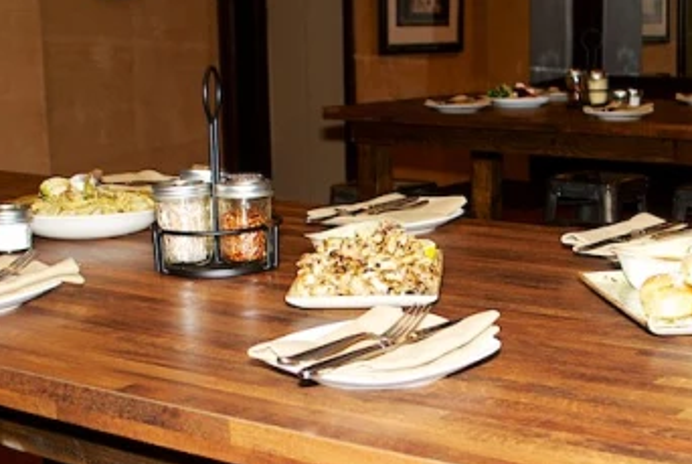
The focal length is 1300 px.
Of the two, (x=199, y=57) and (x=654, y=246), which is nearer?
(x=654, y=246)

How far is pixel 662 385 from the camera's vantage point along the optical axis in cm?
136

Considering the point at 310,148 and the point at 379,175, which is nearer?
the point at 379,175

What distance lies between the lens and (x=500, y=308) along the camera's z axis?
5.77ft

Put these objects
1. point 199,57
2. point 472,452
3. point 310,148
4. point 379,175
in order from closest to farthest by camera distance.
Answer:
1. point 472,452
2. point 379,175
3. point 199,57
4. point 310,148

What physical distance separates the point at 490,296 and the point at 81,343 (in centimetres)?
58

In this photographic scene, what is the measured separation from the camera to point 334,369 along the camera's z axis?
1385 millimetres

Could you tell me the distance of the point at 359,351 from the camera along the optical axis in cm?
145

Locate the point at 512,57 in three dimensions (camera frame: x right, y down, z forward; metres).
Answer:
(1.11, -1.15, 8.62)

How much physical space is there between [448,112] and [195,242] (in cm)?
277

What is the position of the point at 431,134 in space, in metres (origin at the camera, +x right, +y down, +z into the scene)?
(0.31, -0.35, 4.69)

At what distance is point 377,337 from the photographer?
151 cm

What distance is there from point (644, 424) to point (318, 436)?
1.03 ft

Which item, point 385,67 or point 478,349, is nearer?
point 478,349

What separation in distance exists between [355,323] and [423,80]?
6.88 metres

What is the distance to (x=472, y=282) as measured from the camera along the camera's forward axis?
1.94 metres

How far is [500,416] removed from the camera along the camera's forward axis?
1.27 m

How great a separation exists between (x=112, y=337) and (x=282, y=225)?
862 millimetres

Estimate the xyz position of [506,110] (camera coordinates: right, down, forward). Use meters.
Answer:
(0.60, -0.45, 4.79)

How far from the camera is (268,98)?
857cm

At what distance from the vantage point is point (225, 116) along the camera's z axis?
7365 millimetres

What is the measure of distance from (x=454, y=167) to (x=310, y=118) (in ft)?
3.79

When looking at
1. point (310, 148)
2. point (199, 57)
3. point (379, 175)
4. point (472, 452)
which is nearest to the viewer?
point (472, 452)
